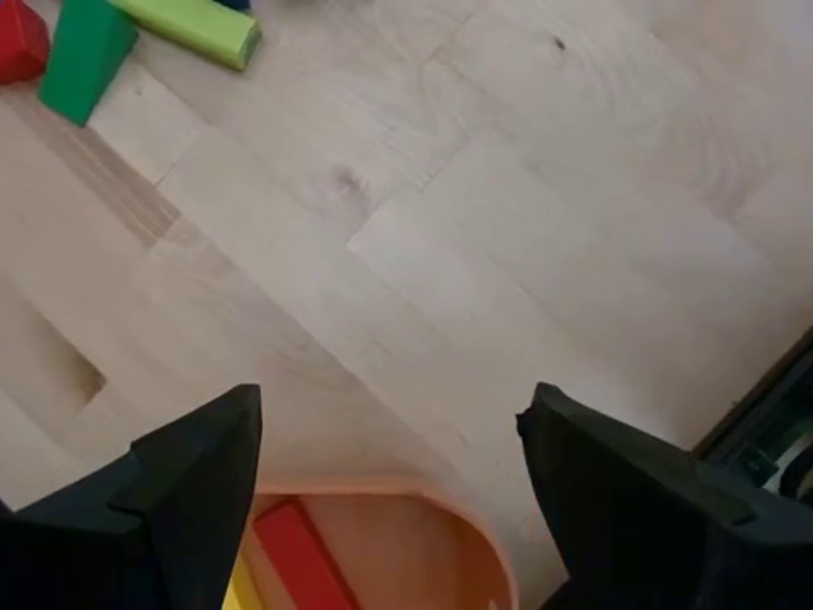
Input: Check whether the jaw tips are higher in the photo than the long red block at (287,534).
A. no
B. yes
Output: B
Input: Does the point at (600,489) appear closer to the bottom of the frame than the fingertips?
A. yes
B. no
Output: A
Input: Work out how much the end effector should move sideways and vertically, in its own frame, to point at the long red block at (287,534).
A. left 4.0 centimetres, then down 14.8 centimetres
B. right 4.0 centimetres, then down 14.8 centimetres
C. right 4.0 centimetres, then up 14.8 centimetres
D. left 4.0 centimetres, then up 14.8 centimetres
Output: A
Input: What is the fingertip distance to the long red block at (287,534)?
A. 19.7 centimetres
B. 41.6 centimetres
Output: A
